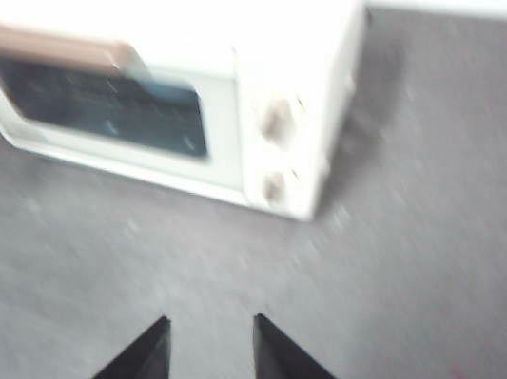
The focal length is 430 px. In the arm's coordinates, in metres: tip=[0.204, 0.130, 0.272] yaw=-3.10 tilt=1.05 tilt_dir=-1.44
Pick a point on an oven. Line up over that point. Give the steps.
Oven: at (185, 104)
Where the gripper would land: below the image
Error right in the image: about -0.037 m
Error up in the image: about 0.248 m
Image right, in the arm's axes = (cos(yaw), sin(yaw)) = (cos(-3.10), sin(-3.10)) = (-0.999, -0.042)
Image up, in the arm's axes = (-sin(yaw), cos(yaw)) = (0.042, -0.999)
Move = error right * image right + error up * image up = -0.037 * (-0.999, -0.042) + 0.248 * (0.042, -0.999) = (0.047, -0.246) m
Goal = tip + move = (0.204, 0.130) + (0.047, -0.246) = (0.251, -0.116) m
Distance to move = sqrt(0.047^2 + (-0.246)^2) = 0.250 m
Already lined up (within 0.02 m)? 0.250 >= 0.02, so no
